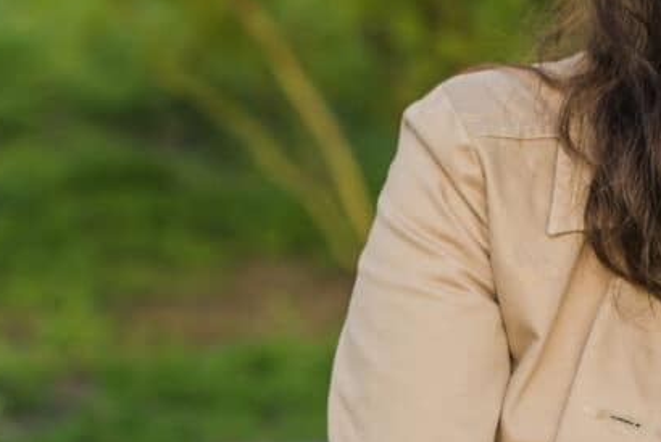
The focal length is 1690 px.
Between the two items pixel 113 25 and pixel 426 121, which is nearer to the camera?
pixel 426 121

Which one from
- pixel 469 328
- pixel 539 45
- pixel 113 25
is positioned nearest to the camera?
pixel 469 328

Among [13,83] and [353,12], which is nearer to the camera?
[353,12]

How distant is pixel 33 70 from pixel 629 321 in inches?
465

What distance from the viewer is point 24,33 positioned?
1400 centimetres

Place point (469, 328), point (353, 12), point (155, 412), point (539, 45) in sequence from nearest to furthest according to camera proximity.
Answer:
point (469, 328) < point (539, 45) < point (155, 412) < point (353, 12)

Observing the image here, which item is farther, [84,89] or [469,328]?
[84,89]

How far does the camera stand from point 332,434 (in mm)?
2034

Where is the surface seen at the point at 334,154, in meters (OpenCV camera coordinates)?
(0.03, -0.42, 10.67)

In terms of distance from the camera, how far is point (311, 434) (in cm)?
779

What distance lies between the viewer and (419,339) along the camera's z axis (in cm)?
203

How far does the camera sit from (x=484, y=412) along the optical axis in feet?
6.71

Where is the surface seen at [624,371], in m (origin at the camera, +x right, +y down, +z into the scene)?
(0.37, 0.19, 2.09)

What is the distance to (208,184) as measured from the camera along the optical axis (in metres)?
12.2

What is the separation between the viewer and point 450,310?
206 cm

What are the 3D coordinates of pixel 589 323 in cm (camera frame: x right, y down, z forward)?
(33, 13, 214)

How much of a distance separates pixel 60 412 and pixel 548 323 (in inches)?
252

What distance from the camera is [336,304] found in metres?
10.7

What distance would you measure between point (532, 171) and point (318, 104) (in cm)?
860

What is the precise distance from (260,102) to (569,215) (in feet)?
35.5

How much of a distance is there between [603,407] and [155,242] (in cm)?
939

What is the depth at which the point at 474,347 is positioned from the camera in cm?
206

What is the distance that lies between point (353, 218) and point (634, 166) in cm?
882
